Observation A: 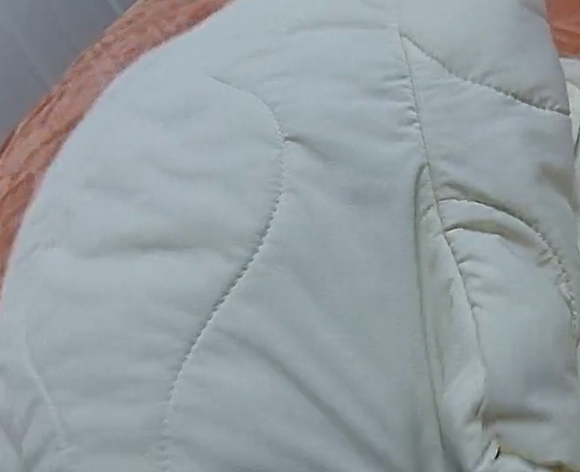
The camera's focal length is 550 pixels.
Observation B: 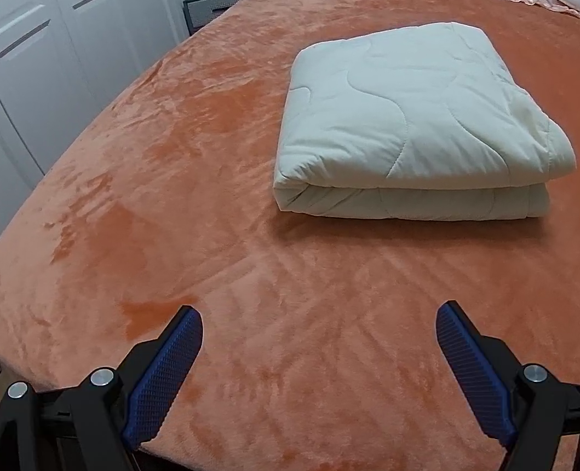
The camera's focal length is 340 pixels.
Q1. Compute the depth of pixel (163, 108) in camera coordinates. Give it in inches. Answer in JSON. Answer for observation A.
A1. {"estimate_in": 7.0}

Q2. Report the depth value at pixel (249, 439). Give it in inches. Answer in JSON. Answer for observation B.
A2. {"estimate_in": 7.8}

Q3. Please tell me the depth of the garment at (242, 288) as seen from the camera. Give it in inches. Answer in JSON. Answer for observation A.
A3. {"estimate_in": 5.1}

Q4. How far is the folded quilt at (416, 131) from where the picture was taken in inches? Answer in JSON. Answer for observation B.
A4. {"estimate_in": 9.3}

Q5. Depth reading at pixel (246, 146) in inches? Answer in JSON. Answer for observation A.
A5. {"estimate_in": 5.8}

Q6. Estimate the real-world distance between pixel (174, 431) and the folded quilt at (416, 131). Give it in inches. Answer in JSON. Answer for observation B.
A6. {"estimate_in": 11.3}

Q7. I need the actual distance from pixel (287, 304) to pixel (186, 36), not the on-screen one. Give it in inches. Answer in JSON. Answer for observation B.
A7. {"estimate_in": 77.6}

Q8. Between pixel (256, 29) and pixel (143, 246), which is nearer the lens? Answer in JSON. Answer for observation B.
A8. {"estimate": "pixel (143, 246)"}

